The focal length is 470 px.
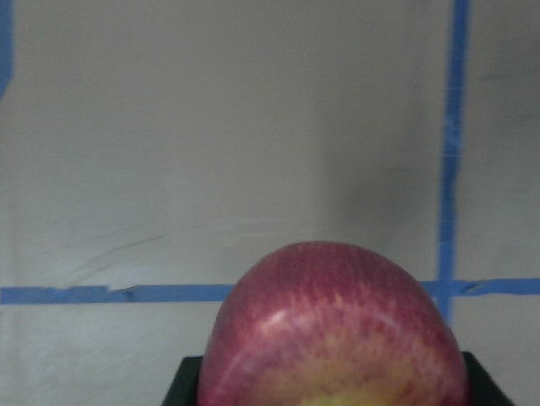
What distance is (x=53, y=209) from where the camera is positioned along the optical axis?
0.892 ft

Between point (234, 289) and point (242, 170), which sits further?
point (242, 170)

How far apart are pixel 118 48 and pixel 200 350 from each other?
179 mm

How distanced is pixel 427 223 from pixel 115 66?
0.656ft

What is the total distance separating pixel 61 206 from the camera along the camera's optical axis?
0.892 feet

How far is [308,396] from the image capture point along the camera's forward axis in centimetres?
12.0

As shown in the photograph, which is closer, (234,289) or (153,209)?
(234,289)

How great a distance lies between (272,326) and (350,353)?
0.02 meters

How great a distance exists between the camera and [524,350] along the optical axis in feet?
0.94

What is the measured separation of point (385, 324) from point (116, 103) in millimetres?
205

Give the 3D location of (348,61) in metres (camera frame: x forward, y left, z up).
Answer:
(0.267, -0.045, 0.080)

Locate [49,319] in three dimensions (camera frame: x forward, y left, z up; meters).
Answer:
(0.278, 0.127, -0.067)

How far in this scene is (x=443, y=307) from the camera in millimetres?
284

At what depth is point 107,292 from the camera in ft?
0.91

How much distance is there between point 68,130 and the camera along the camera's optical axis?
268 mm

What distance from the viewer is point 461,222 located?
27.8 cm

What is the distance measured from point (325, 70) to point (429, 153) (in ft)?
0.25

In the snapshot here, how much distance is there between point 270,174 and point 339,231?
5.3cm

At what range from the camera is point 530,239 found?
280 millimetres

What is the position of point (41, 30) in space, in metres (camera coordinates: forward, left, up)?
(0.262, 0.125, 0.094)

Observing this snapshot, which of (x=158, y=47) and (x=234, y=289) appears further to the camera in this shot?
(x=158, y=47)
